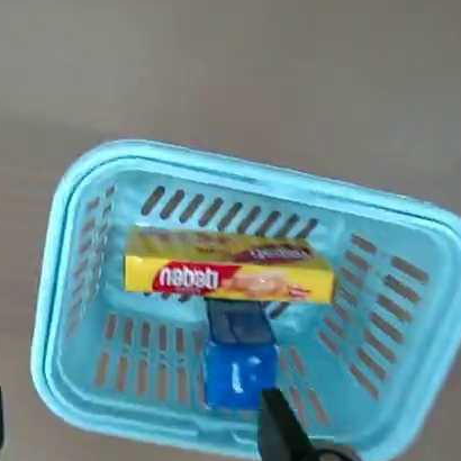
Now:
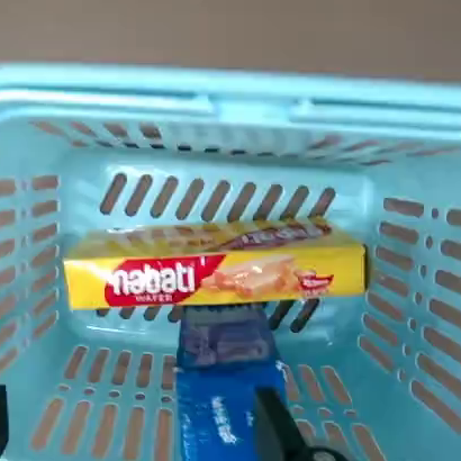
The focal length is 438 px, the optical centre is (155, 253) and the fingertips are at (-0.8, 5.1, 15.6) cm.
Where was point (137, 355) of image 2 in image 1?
[155, 325]
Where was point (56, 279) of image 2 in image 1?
[102, 261]
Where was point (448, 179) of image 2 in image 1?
[395, 239]
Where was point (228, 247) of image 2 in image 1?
[242, 259]
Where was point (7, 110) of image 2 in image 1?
[126, 167]
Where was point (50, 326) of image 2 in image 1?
[93, 296]
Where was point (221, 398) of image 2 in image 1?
[237, 365]
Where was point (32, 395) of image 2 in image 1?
[88, 347]
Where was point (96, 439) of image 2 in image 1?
[137, 383]
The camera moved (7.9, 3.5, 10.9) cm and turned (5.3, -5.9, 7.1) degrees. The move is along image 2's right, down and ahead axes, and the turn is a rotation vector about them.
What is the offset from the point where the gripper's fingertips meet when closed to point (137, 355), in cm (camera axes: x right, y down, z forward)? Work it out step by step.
Match in image 1: (155, 325)
Lens distortion: small
Without the rotation = (155, 325) rotated by (-5.3, 5.9, -7.1) degrees = (212, 365)
Shift in x = 212 - 137 = 75 px
Pixels from centre = 212 - 155 = 57 px
Depth = (focal length * move right - pixels from centre * move ahead) / shift = (438 * 7.9 - 57 * 10.9) / 75 = (3460.2 - 621.3) / 75 = 2838.9 / 75 = 37.9 cm
Right of the camera = (x - centre x) * depth / focal length = (137 - 155) * 37.9 / 438 = -1.6 cm
Down from the camera = (y - centre y) * depth / focal length = (355 - 253) * 37.9 / 438 = 8.8 cm
Offset = (right, down, depth) - fingertips = (-1.6, 8.8, 37.9) - (-0.8, 5.1, 15.6) = (-0.8, 3.7, 22.3) cm
Would closing now pinch that exact spot? no
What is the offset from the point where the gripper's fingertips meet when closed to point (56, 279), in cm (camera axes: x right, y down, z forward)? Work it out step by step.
Match in image 1: (102, 261)
Lens distortion: small
Without the rotation = (102, 261) rotated by (-5.3, 5.9, -7.1) degrees = (151, 305)
Shift in x = 151 - 56 = 95 px
Pixels from centre = 151 - 155 = -4 px
Depth = (focal length * move right - pixels from centre * move ahead) / shift = (438 * 7.9 - (-4) * 10.9) / 95 = (3460.2 - (-43.6)) / 95 = 3503.8 / 95 = 36.9 cm
Right of the camera = (x - centre x) * depth / focal length = (56 - 155) * 36.9 / 438 = -8.3 cm
Down from the camera = (y - centre y) * depth / focal length = (279 - 253) * 36.9 / 438 = 2.2 cm
Offset = (right, down, depth) - fingertips = (-8.3, 2.2, 36.9) - (-0.8, 5.1, 15.6) = (-7.5, -2.9, 21.3) cm
Would closing now pinch that exact spot? no
